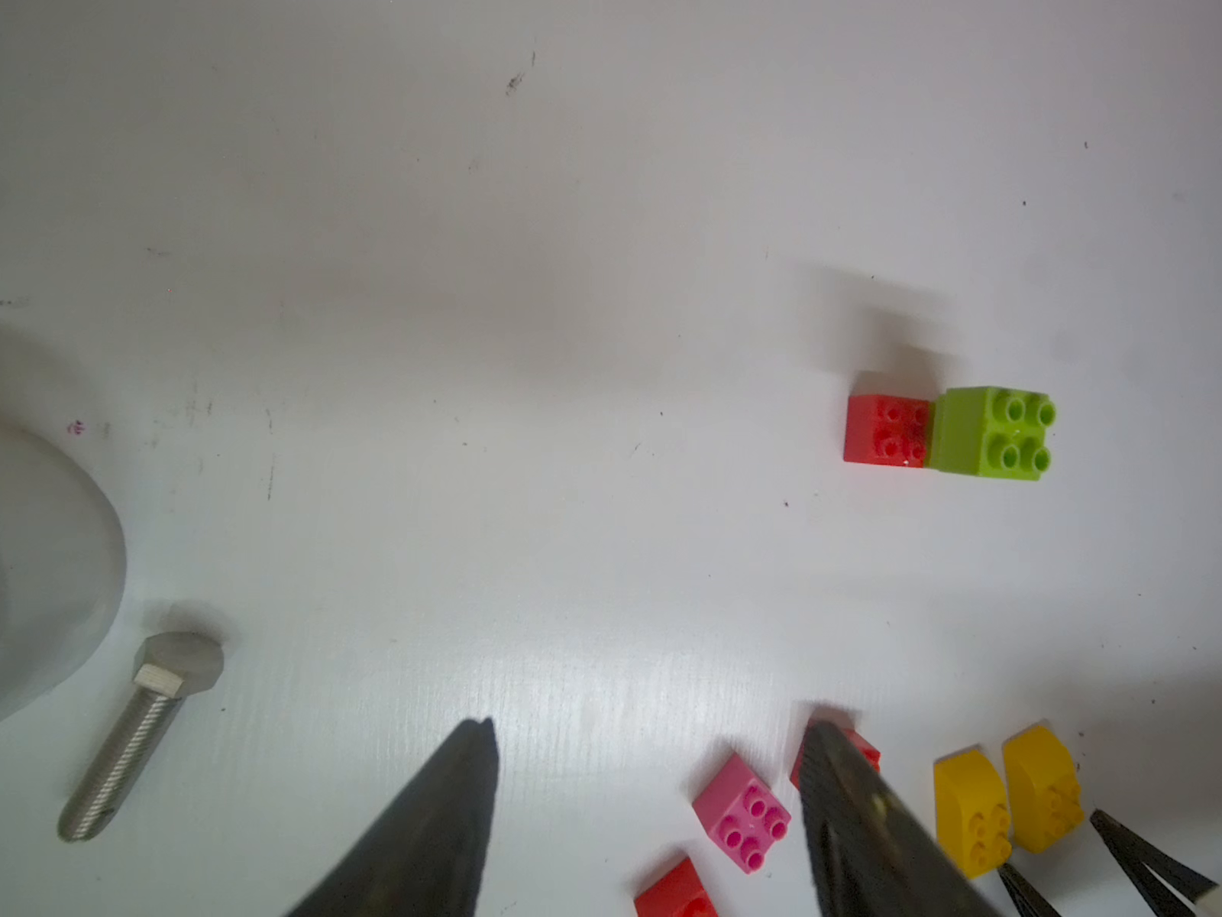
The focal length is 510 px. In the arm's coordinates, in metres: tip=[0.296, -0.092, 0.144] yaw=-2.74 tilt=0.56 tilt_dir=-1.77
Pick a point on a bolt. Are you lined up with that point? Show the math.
Bolt: at (133, 730)
Going straight down, the gripper lands at: (545, 579)
Offset right in the image ≈ -0.136 m
Offset up in the image ≈ -0.034 m
Image right, in the arm's axes = (cos(yaw), sin(yaw)) = (cos(-2.74), sin(-2.74)) = (-0.920, -0.391)
Image up, in the arm's axes = (-sin(yaw), cos(yaw)) = (0.391, -0.920)
Move = offset right · image right + offset up · image up = -0.136 · (-0.920, -0.391) + (-0.034) · (0.391, -0.920) = (0.112, 0.084) m
New position = tip + move = (0.296, -0.092) + (0.112, 0.084) = (0.408, -0.008) m
Length of the move = √(0.112² + 0.084²) = 0.140 m
Lined up (within 0.02 m)? 0.140 ≥ 0.02, so no
